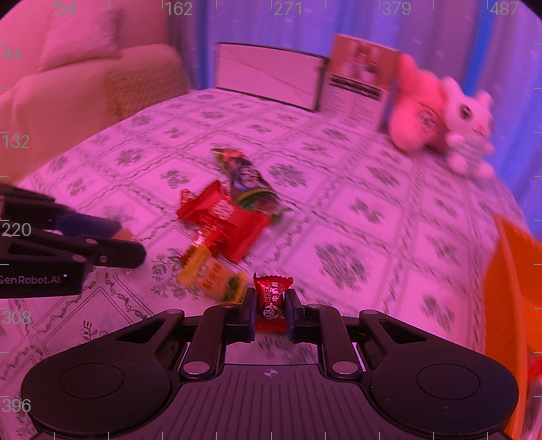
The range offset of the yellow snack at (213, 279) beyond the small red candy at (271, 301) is 31 millimeters.
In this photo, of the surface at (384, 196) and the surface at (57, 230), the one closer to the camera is the surface at (57, 230).
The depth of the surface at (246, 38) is 871 millimeters.
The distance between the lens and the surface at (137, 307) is 158 millimeters.
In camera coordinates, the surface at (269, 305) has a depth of 131 millimeters.
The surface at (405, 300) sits 183 millimeters from the camera.
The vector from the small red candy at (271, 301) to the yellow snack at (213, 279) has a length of 50 millimeters.
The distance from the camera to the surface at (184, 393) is 47 millimeters.
